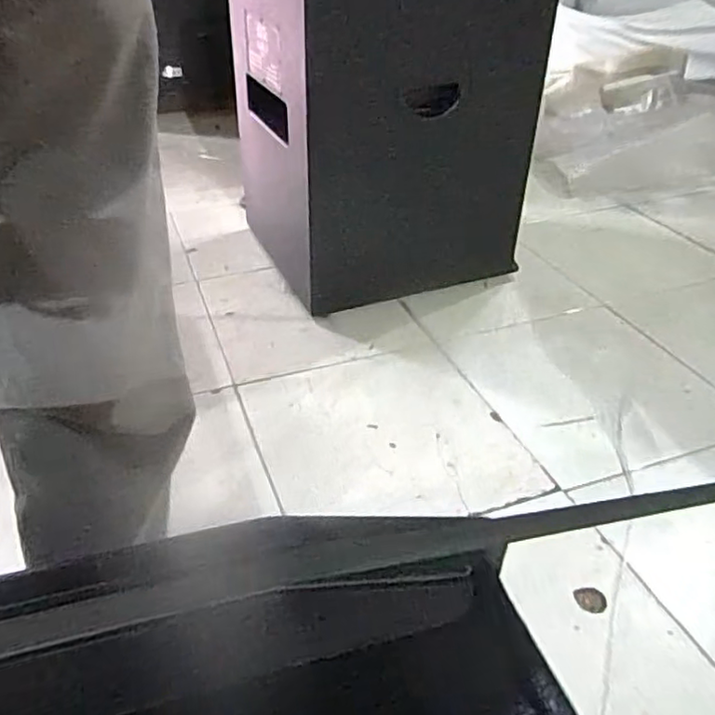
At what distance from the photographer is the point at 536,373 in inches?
48.15

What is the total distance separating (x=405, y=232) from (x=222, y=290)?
426mm

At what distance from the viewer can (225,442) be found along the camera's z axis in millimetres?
1037

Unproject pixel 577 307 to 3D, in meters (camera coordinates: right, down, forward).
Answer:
(0.475, -0.113, 1.428)

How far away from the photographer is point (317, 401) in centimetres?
112.9

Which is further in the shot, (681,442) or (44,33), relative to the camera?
(681,442)

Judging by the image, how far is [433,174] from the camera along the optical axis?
1237 mm

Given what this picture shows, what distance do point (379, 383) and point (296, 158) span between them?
437 millimetres

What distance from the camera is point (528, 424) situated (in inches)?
42.77

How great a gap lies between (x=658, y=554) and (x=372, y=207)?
0.74m

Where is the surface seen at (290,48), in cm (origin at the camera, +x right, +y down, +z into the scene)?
(-11.4, -52.1, 103.6)

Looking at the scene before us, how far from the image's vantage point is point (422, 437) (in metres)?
1.05

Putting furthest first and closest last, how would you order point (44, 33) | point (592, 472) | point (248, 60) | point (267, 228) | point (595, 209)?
point (595, 209)
point (267, 228)
point (248, 60)
point (592, 472)
point (44, 33)

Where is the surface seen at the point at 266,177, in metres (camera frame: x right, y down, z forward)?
(-0.200, -0.397, 1.362)

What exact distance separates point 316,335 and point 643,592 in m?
0.70

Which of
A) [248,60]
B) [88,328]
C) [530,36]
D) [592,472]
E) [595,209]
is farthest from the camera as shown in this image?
[595,209]

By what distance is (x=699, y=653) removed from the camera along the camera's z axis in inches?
31.13

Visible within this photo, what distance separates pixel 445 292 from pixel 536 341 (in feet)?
0.69

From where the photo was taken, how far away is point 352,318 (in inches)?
51.66

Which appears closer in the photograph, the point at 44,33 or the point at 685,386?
the point at 44,33

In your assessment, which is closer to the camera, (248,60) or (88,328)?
(88,328)

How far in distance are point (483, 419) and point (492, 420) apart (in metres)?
0.01

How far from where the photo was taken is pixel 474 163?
1.24 meters
